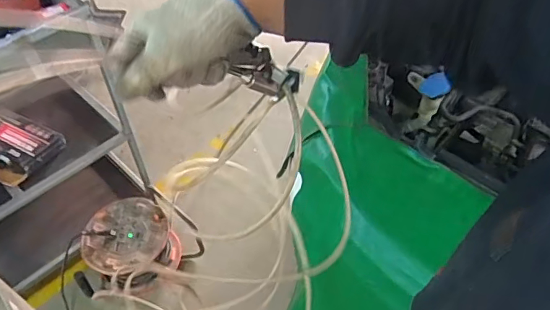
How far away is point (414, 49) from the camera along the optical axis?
462mm

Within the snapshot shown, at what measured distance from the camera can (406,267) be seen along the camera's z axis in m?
0.943

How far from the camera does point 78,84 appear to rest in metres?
1.568

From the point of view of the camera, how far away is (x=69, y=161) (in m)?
1.676

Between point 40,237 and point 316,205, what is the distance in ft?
4.429

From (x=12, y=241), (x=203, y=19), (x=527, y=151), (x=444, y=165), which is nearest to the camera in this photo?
(x=203, y=19)

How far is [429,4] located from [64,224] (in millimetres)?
1902

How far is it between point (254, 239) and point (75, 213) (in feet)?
2.540

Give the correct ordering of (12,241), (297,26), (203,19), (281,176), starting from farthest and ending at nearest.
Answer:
(12,241)
(281,176)
(297,26)
(203,19)

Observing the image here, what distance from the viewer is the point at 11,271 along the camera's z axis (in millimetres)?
1899

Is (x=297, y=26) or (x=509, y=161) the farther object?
(x=509, y=161)

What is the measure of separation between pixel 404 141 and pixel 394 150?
30 millimetres

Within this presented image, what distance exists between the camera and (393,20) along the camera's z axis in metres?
0.445

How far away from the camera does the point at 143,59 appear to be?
43.3cm

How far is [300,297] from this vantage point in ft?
3.929

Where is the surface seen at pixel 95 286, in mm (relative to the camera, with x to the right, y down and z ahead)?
(-656, 483, 1735)

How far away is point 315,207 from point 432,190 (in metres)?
0.270

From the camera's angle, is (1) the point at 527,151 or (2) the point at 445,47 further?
(1) the point at 527,151

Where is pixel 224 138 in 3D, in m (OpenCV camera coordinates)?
(-0.233, -0.077, 2.229)

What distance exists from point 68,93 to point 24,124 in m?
0.178

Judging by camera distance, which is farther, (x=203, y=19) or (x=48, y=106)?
(x=48, y=106)

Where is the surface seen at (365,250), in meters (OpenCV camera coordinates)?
(0.192, 0.202, 0.996)

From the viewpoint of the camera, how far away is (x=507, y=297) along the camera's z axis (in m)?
0.291
